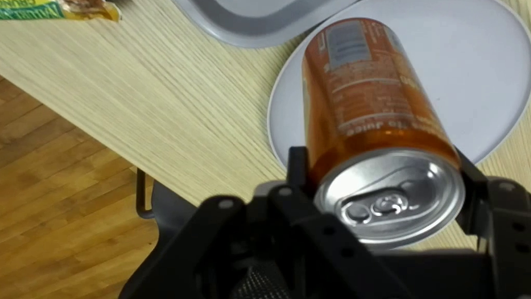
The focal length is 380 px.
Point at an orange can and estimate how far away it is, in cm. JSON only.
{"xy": [378, 144], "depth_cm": 11.8}
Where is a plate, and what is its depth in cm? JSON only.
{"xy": [461, 31], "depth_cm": 33.5}
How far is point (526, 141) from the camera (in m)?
0.45
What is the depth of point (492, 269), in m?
0.09
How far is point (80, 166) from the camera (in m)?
1.36
